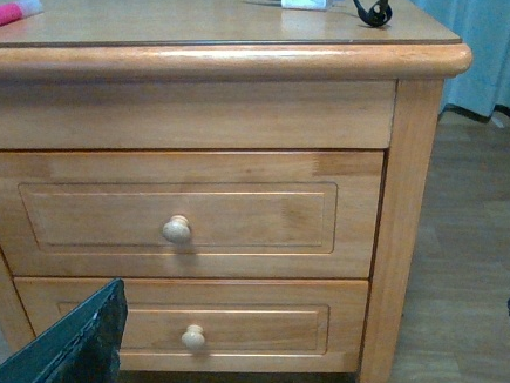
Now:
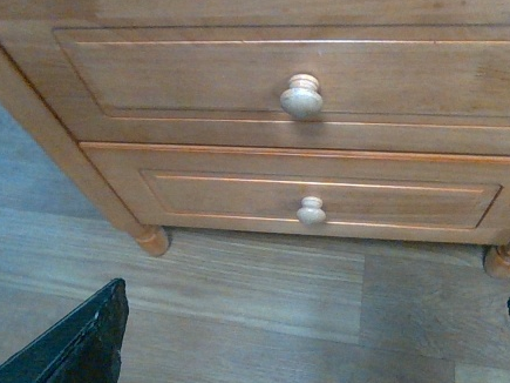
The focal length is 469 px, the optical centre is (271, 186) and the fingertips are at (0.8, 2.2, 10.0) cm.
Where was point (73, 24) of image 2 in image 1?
[33, 180]
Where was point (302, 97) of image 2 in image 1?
[176, 227]
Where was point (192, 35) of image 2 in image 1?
[108, 189]
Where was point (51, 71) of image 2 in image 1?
[8, 215]
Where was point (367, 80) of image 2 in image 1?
[219, 220]
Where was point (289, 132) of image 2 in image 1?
[173, 263]
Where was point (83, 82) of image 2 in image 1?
[30, 223]
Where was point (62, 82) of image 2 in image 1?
[15, 224]
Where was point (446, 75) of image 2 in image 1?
[265, 215]
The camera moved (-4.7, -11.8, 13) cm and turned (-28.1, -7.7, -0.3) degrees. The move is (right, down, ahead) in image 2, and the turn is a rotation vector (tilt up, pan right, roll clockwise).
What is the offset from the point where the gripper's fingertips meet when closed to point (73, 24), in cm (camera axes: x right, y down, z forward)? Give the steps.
Match in image 1: (33, 180)
Lens distortion: small
Without the rotation = (33, 180) rotated by (28.1, 7.7, 0.3) degrees = (83, -65)
Parallax in y = -65 - 24 = -89 px
Pixels from centre = -65 - 186 = -251 px
Depth = (focal length * move down - pixels from centre * move ahead) / parallax = (469 * (-11.8) - (-251) * 13) / (-89) = (-5534.2 - (-3263)) / (-89) = -2271.2 / (-89) = 25.5 cm
Right of the camera: about -10.9 cm
Down from the camera: about -8.9 cm
From the fingertips = (right, down, depth) - fingertips = (-10.9, -8.9, 25.5) - (0.8, 2.2, 10.0) = (-11.7, -11.1, 15.5) cm
Between the fingers? no
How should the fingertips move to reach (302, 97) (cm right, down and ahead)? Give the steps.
Match in image 1: (176, 227)
Lens distortion: small
Without the rotation = (176, 227) rotated by (28.1, 7.7, 0.3) degrees = (237, -13)
Parallax in y = -13 - 97 = -110 px
Pixels from centre = -13 - 186 = -199 px
Depth = (focal length * move down - pixels from centre * move ahead) / parallax = (469 * (-11.8) - (-199) * 13) / (-110) = (-5534.2 - (-2587)) / (-110) = -2947.2 / (-110) = 26.8 cm
Right of the camera = (x - centre x) * depth / focal length = (302 - 271) * 26.8 / 469 = 1.8 cm
Down from the camera = (y - centre y) * depth / focal length = (97 - 186) * 26.8 / 469 = -5.1 cm
From the fingertips = (right, down, depth) - fingertips = (1.8, -5.1, 26.8) - (0.8, 2.2, 10.0) = (1.0, -7.3, 16.8) cm
Between the fingers? no
